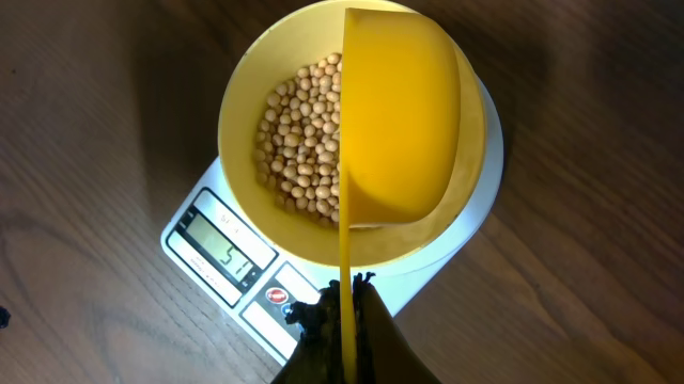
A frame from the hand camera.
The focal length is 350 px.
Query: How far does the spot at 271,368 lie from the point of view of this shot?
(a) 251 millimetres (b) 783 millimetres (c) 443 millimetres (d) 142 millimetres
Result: (a)
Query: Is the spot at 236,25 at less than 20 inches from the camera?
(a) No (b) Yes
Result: (b)
